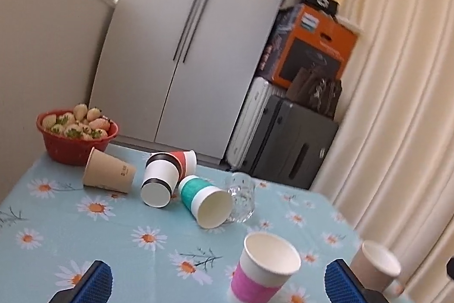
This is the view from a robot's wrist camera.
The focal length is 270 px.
**Question:** What's the camera depth reading for the plain brown cup at 109,172?
**Answer:** About 0.43 m

**Question:** The plain brown cup at 109,172 — how wide is it in reality?
**Answer:** About 0.06 m

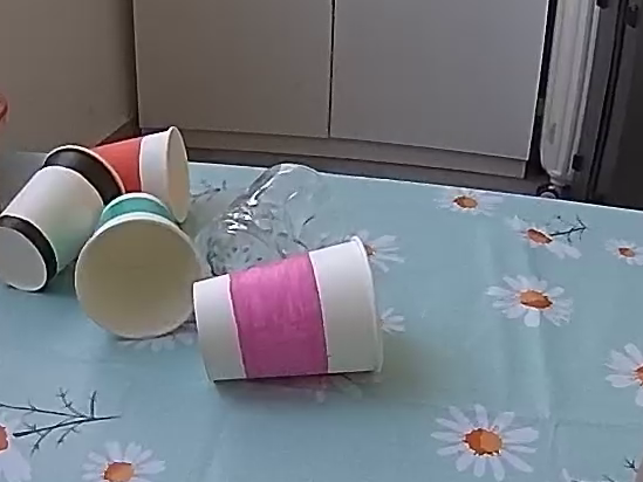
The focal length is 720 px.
**Question:** What's the camera depth reading for the pink cup at 286,312?
**Answer:** About 0.36 m

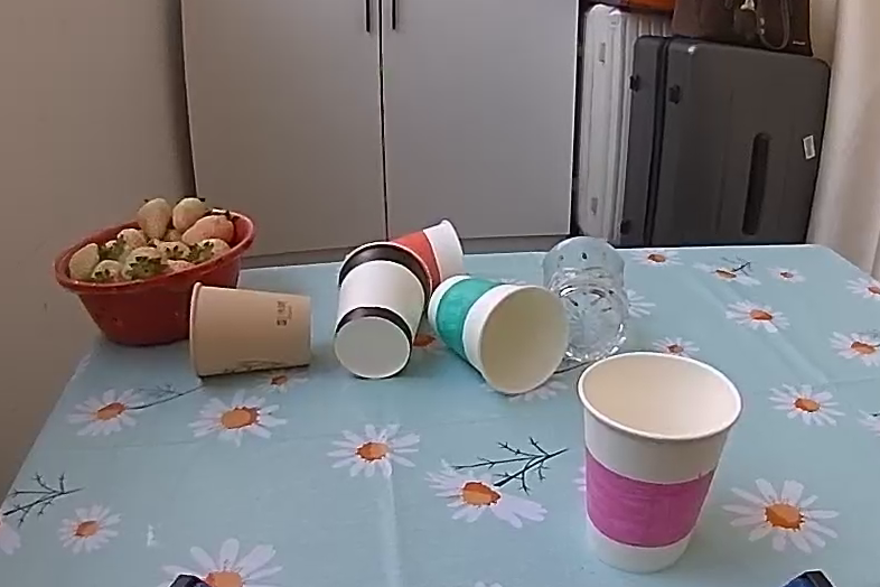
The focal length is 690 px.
**Question:** What's the camera depth reading for the daisy tablecloth at 390,538?
**Answer:** About 0.35 m

